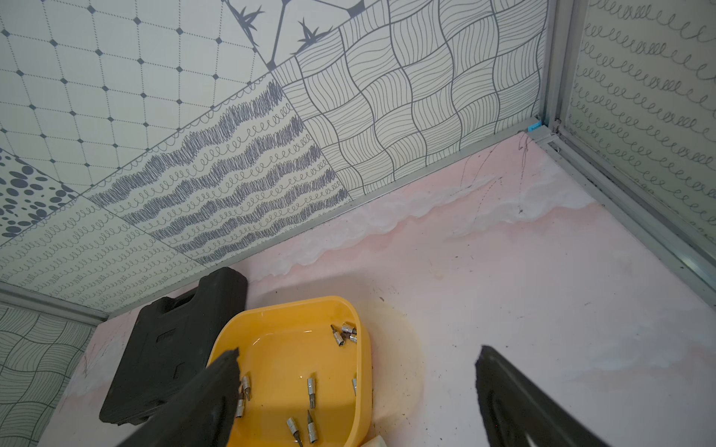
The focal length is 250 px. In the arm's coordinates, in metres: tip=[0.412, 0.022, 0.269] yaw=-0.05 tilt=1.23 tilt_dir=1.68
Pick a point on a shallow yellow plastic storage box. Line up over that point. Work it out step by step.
Shallow yellow plastic storage box: at (282, 337)
Spot straight below the gripper: (453, 426)
Error right in the picture ≈ -0.240 m
Error up in the picture ≈ 0.112 m
Picture right, in the arm's axes = (cos(yaw), sin(yaw)) = (cos(-0.05), sin(-0.05)) = (0.999, -0.050)
Picture up, in the arm's axes = (-sin(yaw), cos(yaw)) = (0.050, 0.999)
Move = error right × picture right + error up × picture up = -0.240 × (0.999, -0.050) + 0.112 × (0.050, 0.999) = (-0.234, 0.124) m
New position = tip + move = (0.412, 0.022) + (-0.234, 0.124) = (0.178, 0.146) m
Length of the move = √((-0.234)² + 0.124²) = 0.265 m
Already lined up (within 0.02 m)? 0.265 ≥ 0.02, so no
